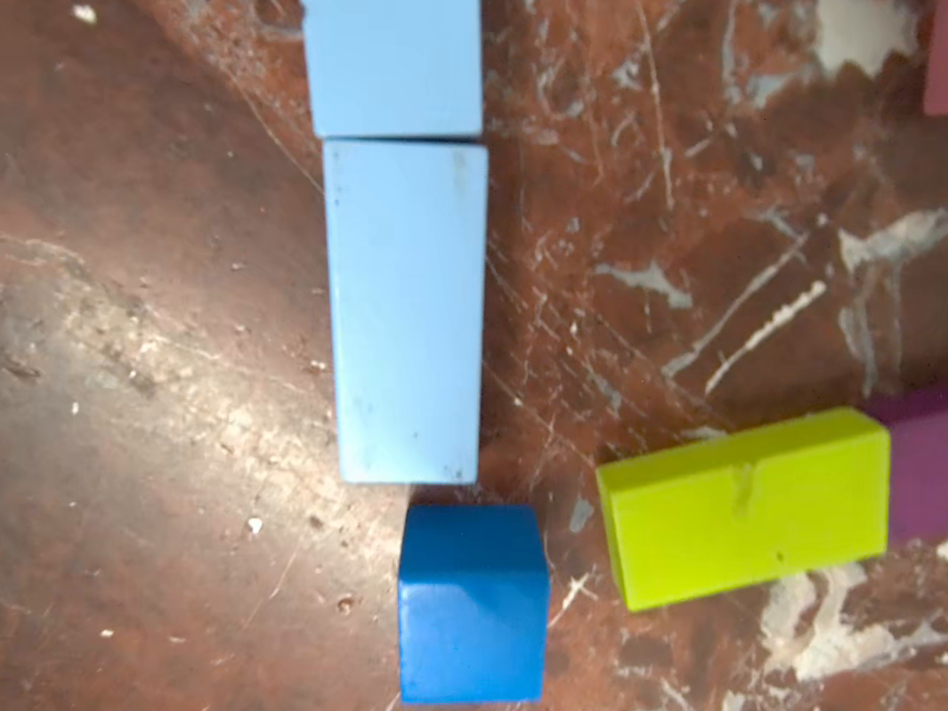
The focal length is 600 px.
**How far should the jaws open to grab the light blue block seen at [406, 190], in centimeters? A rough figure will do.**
Approximately 3 cm.

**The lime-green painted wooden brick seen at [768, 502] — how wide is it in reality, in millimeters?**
Approximately 32 mm.

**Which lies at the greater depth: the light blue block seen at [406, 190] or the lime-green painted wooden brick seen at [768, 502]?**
The lime-green painted wooden brick.

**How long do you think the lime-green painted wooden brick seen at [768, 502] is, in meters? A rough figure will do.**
Approximately 0.06 m.

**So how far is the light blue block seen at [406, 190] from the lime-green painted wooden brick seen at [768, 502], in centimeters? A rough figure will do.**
Approximately 10 cm.

